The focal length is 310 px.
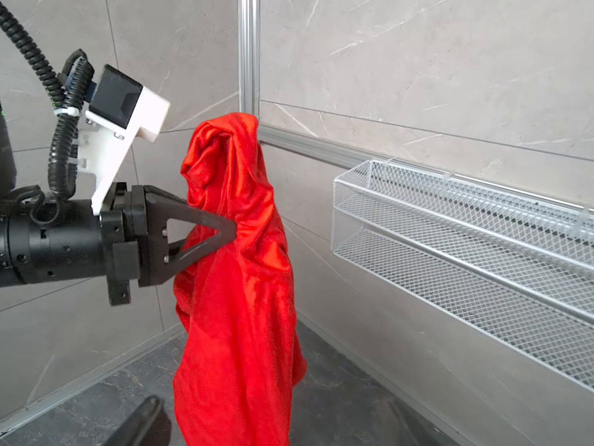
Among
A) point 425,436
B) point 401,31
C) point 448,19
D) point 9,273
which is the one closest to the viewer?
point 425,436

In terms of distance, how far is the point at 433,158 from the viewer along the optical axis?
1.641ft

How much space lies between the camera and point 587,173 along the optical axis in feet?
1.270

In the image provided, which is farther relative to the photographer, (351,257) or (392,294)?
(392,294)

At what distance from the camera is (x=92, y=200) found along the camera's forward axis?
20.3cm

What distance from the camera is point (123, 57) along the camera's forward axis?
0.527m

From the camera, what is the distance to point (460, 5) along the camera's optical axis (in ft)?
1.394

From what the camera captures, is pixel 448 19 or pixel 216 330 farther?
pixel 448 19

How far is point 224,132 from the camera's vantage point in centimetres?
23.0

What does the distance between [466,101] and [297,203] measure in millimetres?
388

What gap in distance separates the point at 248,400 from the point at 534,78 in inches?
18.28

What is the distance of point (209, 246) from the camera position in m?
0.259

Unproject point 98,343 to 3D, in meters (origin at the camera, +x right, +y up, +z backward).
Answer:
(-0.451, -0.256, -0.652)

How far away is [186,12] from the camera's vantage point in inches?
22.88

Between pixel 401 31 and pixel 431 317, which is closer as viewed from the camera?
pixel 401 31

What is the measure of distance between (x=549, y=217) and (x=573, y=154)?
73 millimetres

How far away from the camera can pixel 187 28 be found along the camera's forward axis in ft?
1.942

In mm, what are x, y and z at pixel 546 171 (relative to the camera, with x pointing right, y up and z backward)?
(311, 59, -412)

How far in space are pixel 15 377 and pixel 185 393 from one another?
1.813 feet

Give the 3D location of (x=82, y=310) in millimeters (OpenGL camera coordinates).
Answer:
(-451, -172, -603)

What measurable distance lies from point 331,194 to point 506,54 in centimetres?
34.2

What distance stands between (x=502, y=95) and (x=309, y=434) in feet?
1.902

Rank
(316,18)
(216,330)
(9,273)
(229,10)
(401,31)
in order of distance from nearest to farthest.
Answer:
(9,273)
(216,330)
(401,31)
(316,18)
(229,10)
